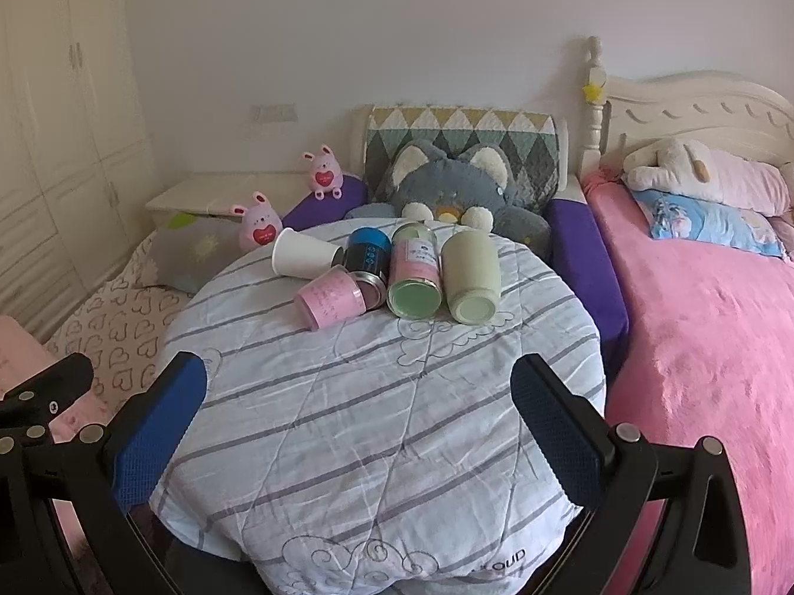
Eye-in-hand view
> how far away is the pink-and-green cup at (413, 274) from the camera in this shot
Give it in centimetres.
about 42.3 centimetres
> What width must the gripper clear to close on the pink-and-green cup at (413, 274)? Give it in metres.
about 0.060 metres
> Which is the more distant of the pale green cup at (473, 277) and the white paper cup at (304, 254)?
the white paper cup
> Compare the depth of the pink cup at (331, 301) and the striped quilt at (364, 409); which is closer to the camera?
the striped quilt
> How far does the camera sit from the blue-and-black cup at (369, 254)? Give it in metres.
about 0.474 metres
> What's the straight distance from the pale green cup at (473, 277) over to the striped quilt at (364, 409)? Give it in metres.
about 0.193 metres
